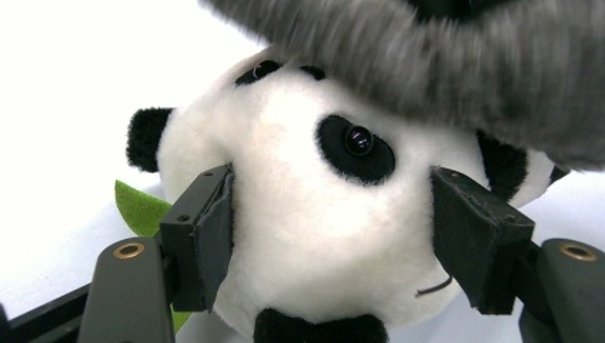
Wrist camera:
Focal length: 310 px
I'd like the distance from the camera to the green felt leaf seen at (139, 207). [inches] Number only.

4.7

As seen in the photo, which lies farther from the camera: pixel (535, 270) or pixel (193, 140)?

pixel (193, 140)

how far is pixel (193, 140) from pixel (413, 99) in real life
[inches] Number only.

2.7

